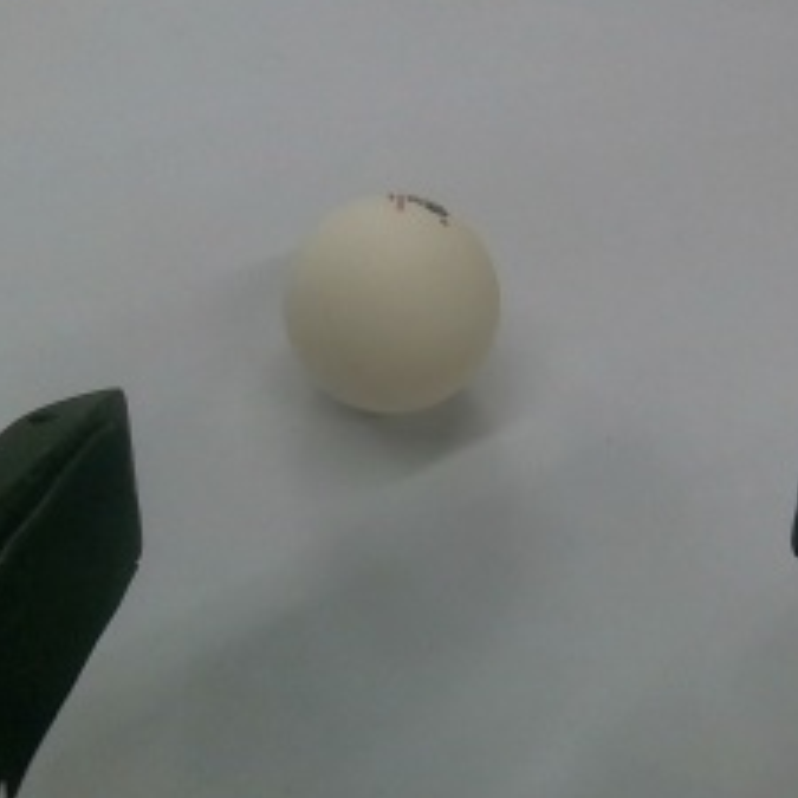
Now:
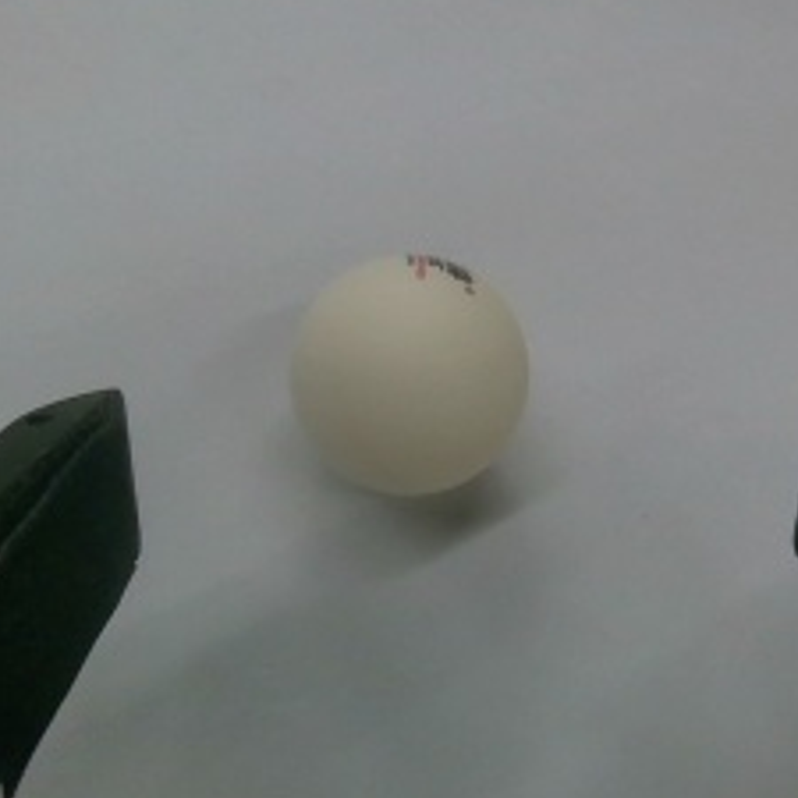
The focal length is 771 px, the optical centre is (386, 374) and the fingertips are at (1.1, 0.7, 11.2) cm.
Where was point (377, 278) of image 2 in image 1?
[361, 213]
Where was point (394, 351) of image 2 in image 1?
[377, 275]
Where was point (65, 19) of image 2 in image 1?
[67, 2]
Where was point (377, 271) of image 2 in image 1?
[361, 207]
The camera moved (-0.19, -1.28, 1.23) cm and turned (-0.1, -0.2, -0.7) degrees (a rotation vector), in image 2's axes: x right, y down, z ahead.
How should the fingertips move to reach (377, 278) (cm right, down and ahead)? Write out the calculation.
Same point in image 1: (361, 213)
Lens distortion: small
Corrected for the turn = (361, 213) rotated by (0.1, 0.2, 0.7) degrees = (366, 211)
Disparity in y = 211 - 278 = -67 px
Pixels from centre = 211 - 374 = -163 px
Depth = (focal length * move down - pixels from centre * move ahead) / disparity = (771 * (-1.28) - (-163) * 1.23) / (-67) = (-986.88 - (-200.49)) / (-67) = -786.39 / (-67) = 11.7 cm
Right of the camera = (x - centre x) * depth / focal length = (377 - 386) * 11.7 / 771 = -0.1 cm
Down from the camera = (y - centre y) * depth / focal length = (278 - 374) * 11.7 / 771 = -1.5 cm
Offset = (right, down, depth) - fingertips = (-0.1, -1.5, 11.7) - (1.1, 0.7, 11.2) = (-1.2, -2.2, 0.5) cm
If I closed now, would that point be between the fingertips? no
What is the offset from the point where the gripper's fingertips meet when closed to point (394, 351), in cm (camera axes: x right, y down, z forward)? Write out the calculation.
Same point in image 1: (377, 275)
Lens distortion: small
Corrected for the turn = (377, 275) rotated by (0.1, 0.2, 0.7) degrees = (381, 274)
Disparity in y = 274 - 351 = -77 px
Pixels from centre = 274 - 374 = -100 px
Depth = (focal length * move down - pixels from centre * move ahead) / disparity = (771 * (-1.28) - (-100) * 1.23) / (-77) = (-986.88 - (-123)) / (-77) = -863.88 / (-77) = 11.2 cm
Right of the camera = (x - centre x) * depth / focal length = (394 - 386) * 11.2 / 771 = 0.1 cm
Down from the camera = (y - centre y) * depth / focal length = (351 - 374) * 11.2 / 771 = -0.3 cm
Offset = (right, down, depth) - fingertips = (0.1, -0.3, 11.2) - (1.1, 0.7, 11.2) = (-1.0, -1.0, 0.0) cm
If I closed now, would that point be between the fingertips? yes
